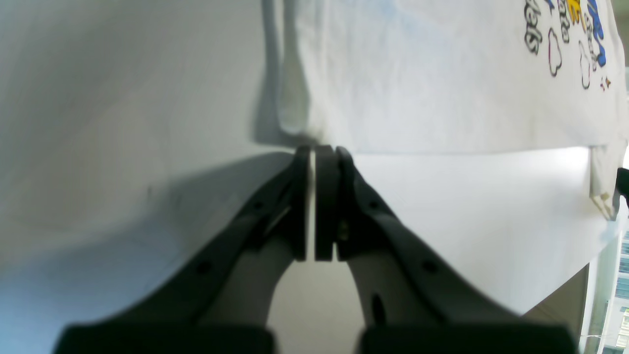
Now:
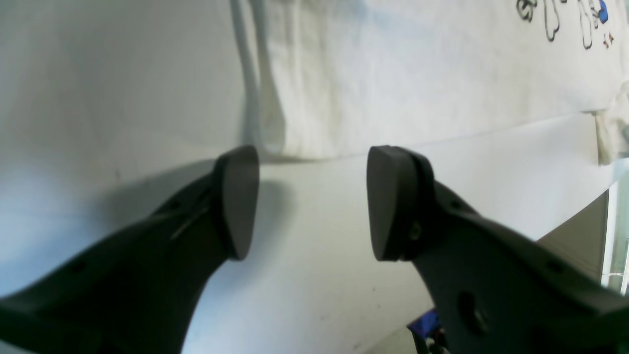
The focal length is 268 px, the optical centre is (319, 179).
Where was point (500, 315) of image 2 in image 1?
on the gripper
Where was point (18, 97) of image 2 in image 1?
[33, 75]
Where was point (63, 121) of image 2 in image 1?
[81, 112]
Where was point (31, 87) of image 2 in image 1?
[52, 67]
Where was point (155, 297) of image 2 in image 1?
on the gripper
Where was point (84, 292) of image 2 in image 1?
on the gripper
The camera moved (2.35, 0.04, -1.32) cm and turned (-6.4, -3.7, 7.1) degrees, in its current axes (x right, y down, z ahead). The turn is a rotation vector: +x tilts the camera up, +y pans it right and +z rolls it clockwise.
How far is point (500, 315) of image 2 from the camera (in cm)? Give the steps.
Match in image 1: it moves with the camera, so can't triangulate
Depth by eye ≈ 6.0 cm
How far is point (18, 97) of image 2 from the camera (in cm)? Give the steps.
Match in image 1: (33, 75)
Lens distortion: too large to triangulate
Depth by eye ≈ 9.0 cm
